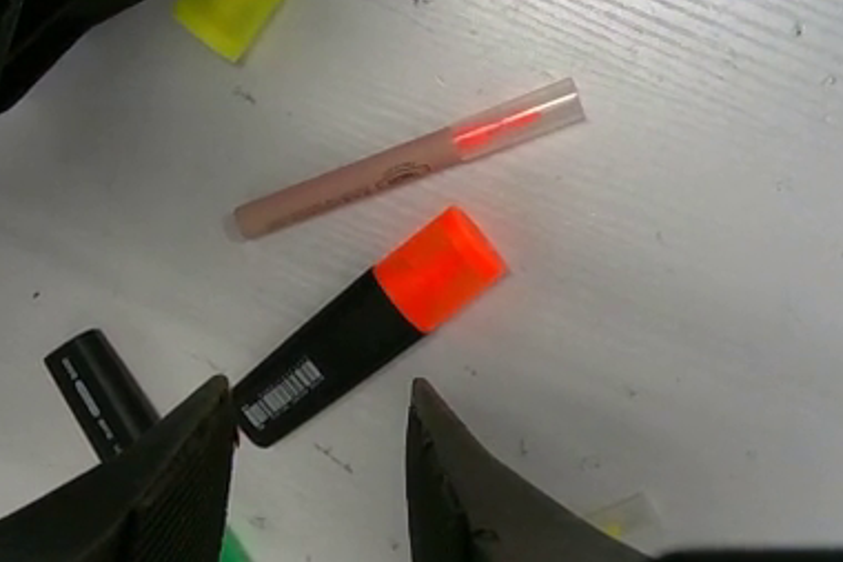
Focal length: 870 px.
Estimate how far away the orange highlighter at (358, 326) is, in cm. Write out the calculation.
Real size ≈ 2.6 cm
Endpoints: (336, 297), (386, 362)
Apparent size = √((386 - 336)² + (362 - 297)²) = 82 px
Depth = focal length × real size / apparent size = 870 × 2.6 / 82 = 27.6 cm
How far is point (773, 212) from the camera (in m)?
0.251
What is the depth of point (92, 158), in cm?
30.1
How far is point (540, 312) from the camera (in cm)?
27.5
